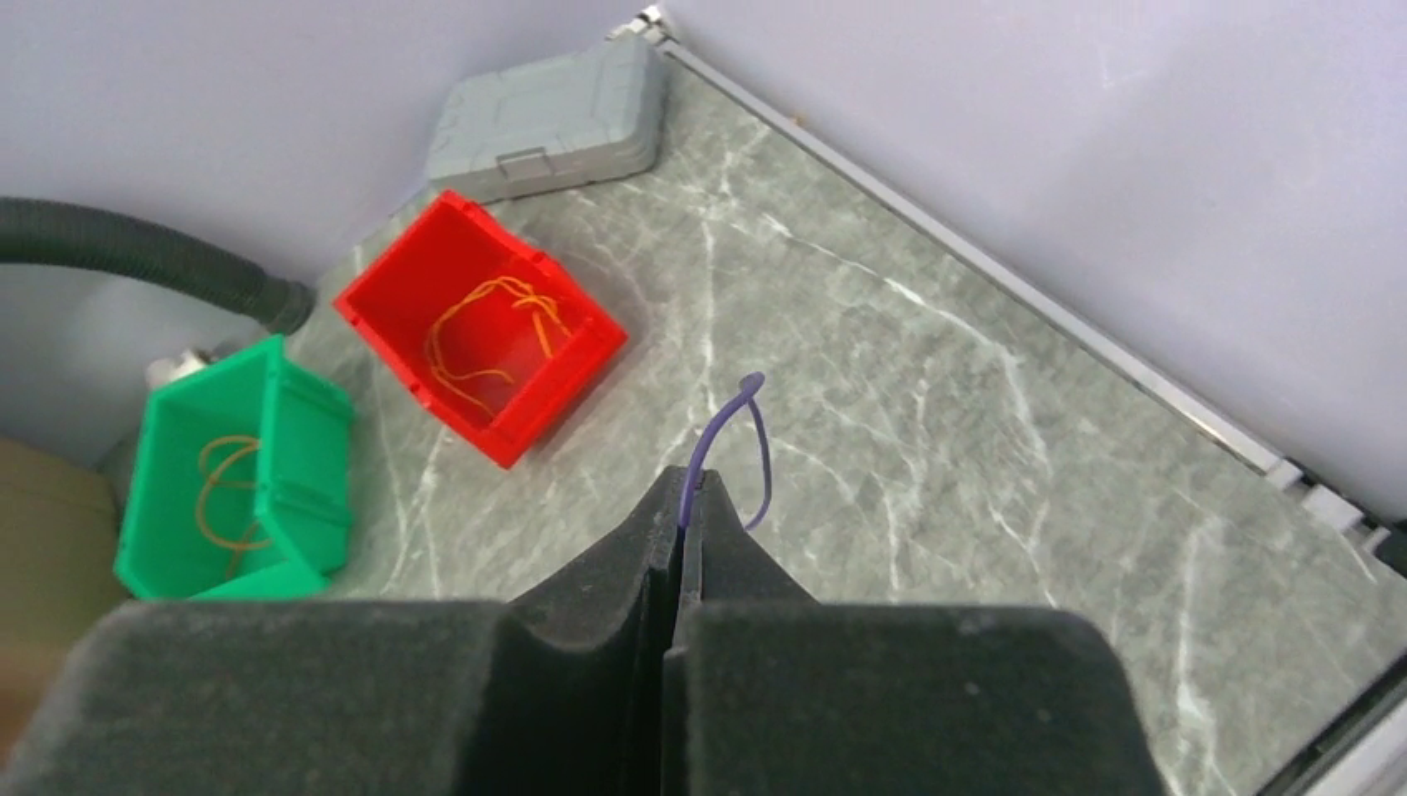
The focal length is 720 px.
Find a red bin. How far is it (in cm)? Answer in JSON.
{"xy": [495, 339], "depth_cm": 54.9}
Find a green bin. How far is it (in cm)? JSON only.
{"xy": [231, 538], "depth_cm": 53.3}
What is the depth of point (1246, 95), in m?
0.27
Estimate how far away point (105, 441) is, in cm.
64.2
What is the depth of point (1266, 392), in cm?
37.3
